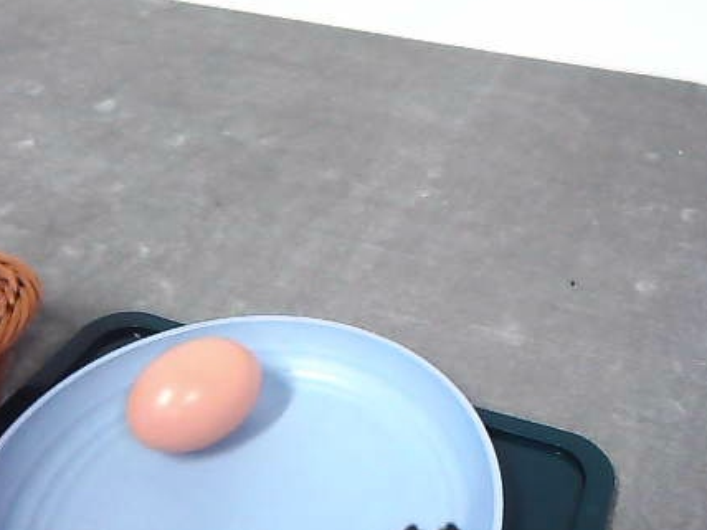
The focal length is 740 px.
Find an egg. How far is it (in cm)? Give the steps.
Location: (195, 393)
Opposite edges: (134, 434), (253, 355)
Span in pixels = √((253 − 134)² + (434 − 355)²) = 143 px
True span ≈ 5.8 cm
Distance = focal length × true span ÷ span in pixels = 740 × 5.8 ÷ 143 = 30.0 cm
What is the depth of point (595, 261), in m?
0.435
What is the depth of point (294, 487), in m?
0.310
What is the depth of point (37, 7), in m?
0.672
